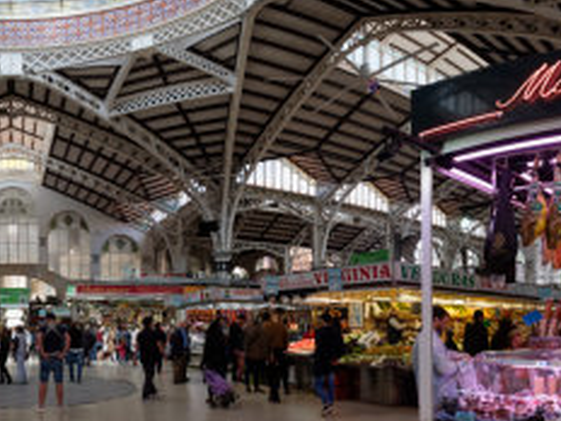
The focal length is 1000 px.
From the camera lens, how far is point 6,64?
27.9 metres

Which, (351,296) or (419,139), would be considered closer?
(419,139)

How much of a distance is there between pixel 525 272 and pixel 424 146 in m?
31.0

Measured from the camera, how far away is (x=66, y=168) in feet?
139

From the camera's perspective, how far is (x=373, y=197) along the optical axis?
150 feet

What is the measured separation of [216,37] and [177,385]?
10.8 metres

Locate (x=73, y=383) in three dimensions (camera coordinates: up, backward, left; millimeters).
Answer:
(-3593, -20326, 4252)

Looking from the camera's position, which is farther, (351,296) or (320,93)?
(320,93)

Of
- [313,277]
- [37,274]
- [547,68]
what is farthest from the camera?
[37,274]

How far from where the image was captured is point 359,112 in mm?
33202

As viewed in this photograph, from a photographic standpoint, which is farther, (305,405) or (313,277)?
(313,277)

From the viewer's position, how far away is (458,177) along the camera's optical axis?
28.2 feet

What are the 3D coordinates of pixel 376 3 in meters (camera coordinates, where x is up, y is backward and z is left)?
(4.75, -23.59, -2.13)

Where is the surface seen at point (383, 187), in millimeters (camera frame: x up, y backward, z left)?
(1002, -44522, -4302)

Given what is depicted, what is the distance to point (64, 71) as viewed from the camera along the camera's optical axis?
29.5 m

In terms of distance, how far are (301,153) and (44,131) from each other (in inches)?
512

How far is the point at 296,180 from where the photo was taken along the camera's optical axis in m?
43.0

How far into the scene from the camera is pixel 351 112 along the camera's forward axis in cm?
3316

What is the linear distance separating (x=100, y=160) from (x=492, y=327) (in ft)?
83.0

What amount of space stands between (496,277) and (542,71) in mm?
1945

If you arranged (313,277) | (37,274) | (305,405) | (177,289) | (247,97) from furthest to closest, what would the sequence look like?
(37,274), (177,289), (247,97), (313,277), (305,405)

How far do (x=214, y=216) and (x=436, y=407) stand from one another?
1092 inches

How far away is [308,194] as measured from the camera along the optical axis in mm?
43268
